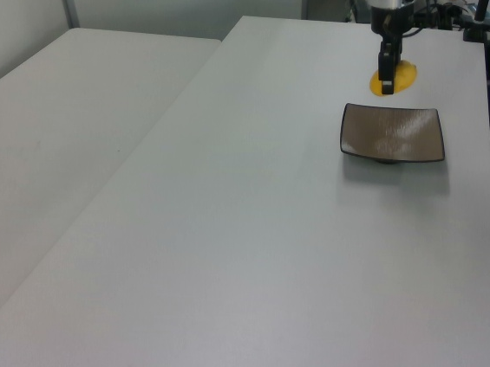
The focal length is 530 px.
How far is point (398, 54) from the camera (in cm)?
99.8
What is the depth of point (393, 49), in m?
0.982
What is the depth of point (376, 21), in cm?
97.1
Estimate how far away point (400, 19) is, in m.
0.951
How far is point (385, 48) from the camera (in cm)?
97.9
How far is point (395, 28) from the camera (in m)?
0.961
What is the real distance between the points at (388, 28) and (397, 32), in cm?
1.9
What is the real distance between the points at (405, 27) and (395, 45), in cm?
3.7
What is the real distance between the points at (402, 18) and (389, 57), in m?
0.071
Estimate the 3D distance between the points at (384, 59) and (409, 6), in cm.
10.3
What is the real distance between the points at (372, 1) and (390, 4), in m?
0.035
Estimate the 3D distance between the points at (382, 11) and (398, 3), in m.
0.039
